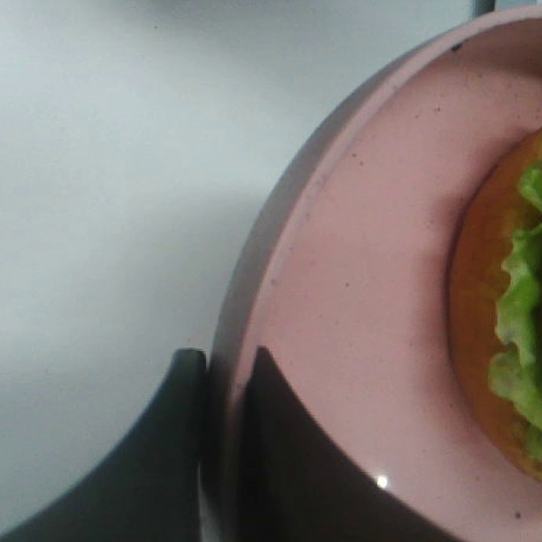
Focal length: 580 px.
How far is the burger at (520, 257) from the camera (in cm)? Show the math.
Real size ≈ 7.6 cm
Edges: (520, 142), (520, 468)
Size in the image = 468 − 142 = 326 px
Distance = focal length × real size ÷ size in the image = 580 × 7.6 ÷ 326 = 13.5 cm
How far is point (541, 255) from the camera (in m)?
0.125
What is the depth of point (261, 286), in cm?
9.3
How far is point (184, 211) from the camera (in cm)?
27.7
